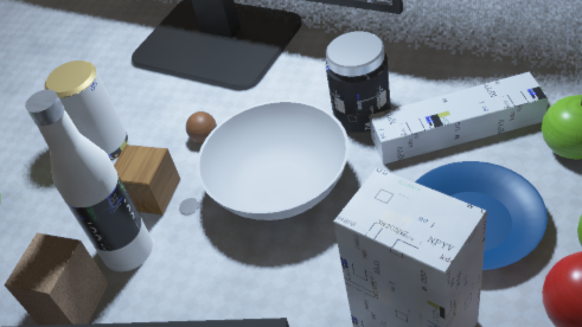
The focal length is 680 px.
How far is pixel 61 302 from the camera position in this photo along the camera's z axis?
652 millimetres

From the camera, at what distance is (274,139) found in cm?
82.0

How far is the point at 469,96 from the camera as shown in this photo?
2.577 ft

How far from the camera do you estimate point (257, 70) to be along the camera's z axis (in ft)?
3.036

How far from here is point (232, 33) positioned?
38.78 inches

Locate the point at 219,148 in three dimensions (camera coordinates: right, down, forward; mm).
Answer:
(-84, -17, 797)

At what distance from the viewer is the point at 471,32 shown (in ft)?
3.016

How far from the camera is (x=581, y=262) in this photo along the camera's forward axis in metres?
0.583

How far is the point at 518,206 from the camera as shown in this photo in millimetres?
707

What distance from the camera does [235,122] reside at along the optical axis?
806 mm
